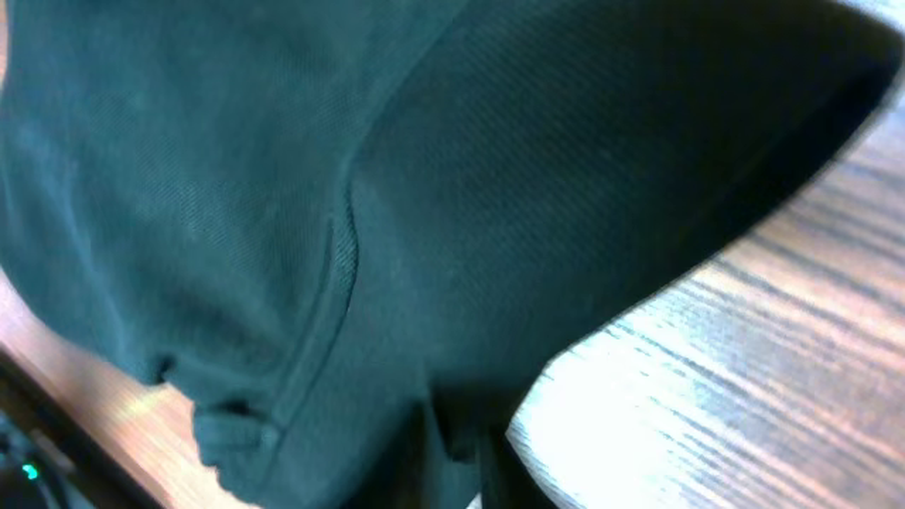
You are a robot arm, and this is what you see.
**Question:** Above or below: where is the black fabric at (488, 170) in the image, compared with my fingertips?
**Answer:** above

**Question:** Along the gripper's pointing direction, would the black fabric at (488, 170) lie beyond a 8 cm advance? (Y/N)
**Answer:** N

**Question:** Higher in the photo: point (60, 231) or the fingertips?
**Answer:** point (60, 231)

